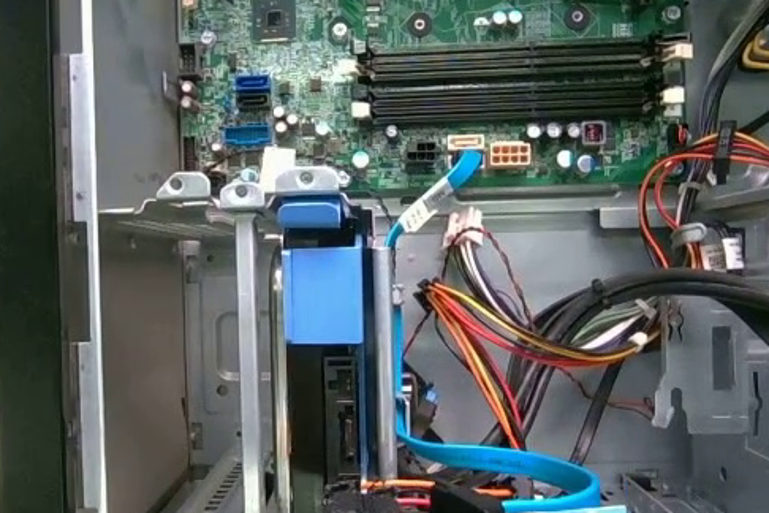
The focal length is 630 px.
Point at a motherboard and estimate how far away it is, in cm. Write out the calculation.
Location: (375, 34)
Edge pixels: (181, 42), (668, 42)
Span in the image = 668 − 181 = 487 px
Actual span ≈ 23.2 cm
Distance from the camera = focal length × actual span ÷ span in the image = 630 × 23.2 ÷ 487 = 30.0 cm
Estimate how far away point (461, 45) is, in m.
0.300
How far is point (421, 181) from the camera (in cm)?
30.9
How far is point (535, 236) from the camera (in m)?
0.313
